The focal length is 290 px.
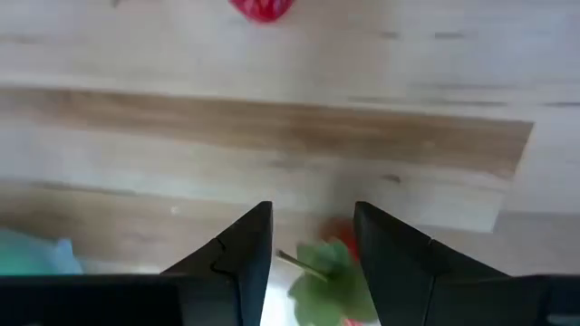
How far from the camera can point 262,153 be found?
113 millimetres

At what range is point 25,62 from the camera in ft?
0.37

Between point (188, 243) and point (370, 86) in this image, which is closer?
point (370, 86)

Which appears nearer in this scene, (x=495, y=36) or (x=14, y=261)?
(x=495, y=36)

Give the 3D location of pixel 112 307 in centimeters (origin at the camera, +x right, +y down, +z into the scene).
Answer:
(-2.2, 1.7, 3.5)

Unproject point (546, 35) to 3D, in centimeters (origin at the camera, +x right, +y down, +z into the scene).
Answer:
(7.5, -3.8, 8.5)

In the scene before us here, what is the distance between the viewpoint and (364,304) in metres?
0.11

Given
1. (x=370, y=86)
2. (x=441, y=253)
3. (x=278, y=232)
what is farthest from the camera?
(x=278, y=232)

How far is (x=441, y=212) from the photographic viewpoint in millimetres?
112

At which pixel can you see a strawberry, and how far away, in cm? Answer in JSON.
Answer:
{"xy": [328, 273], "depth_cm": 12.0}

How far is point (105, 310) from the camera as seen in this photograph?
3.5 cm

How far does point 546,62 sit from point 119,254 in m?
0.19

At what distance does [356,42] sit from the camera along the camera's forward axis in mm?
93

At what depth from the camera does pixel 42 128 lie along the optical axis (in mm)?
124

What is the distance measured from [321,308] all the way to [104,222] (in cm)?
10.9

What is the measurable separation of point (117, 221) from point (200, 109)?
0.244 feet

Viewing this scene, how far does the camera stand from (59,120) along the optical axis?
0.12 metres

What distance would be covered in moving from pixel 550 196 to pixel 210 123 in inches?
4.98
